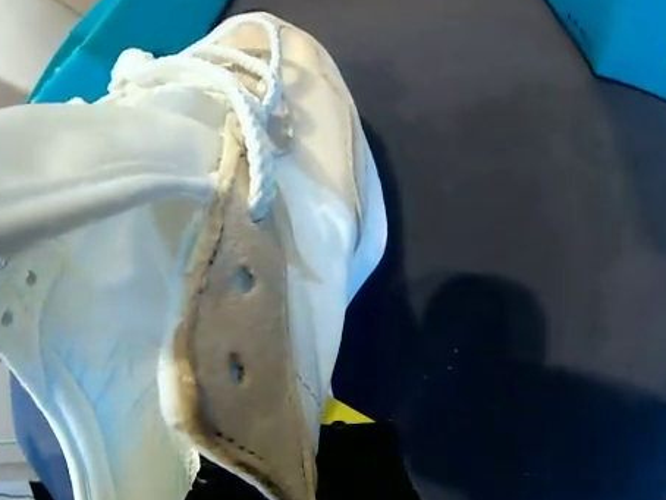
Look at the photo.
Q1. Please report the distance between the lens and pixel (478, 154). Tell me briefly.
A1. Its depth is about 17.3 centimeters.

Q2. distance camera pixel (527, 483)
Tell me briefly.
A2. Around 11.4 centimeters.

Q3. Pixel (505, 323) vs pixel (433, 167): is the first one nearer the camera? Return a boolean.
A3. True

